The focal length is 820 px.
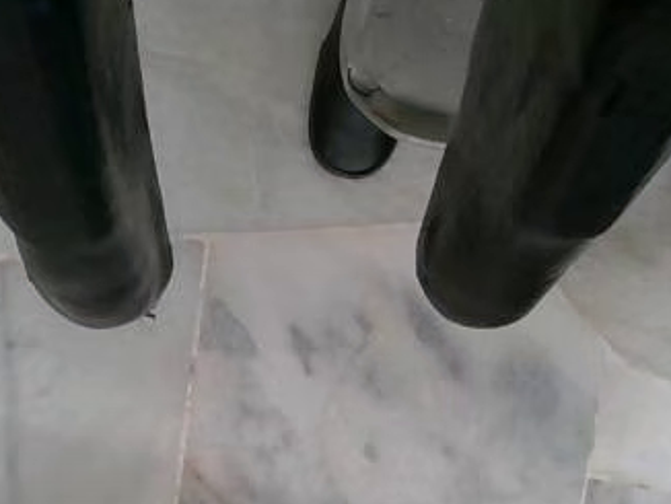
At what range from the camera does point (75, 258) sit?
0.080m

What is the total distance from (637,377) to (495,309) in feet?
1.916

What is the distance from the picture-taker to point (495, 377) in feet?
2.058

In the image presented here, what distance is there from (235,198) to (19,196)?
0.556 m

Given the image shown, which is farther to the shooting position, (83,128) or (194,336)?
(194,336)

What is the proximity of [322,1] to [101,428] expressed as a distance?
1.196ft

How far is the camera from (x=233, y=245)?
0.621 m

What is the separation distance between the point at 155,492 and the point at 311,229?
23.8 cm

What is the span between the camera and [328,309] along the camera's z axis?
62.3cm

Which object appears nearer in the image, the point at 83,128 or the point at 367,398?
the point at 83,128

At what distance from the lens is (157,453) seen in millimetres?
614

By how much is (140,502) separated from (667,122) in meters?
0.611

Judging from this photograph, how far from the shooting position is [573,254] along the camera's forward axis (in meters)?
0.083

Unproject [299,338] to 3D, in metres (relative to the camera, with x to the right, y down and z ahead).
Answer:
(-0.028, 0.068, 0.621)

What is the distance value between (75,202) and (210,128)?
0.561 metres

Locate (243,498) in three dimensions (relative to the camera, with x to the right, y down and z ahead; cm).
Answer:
(-7.2, 19.3, 61.5)

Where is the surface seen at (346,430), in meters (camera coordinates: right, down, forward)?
(0.008, 0.139, 0.621)

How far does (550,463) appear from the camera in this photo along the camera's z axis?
2.056 feet

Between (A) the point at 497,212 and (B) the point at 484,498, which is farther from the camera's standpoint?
(B) the point at 484,498

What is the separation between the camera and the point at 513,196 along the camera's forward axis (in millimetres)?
77

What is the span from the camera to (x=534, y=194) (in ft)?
0.245
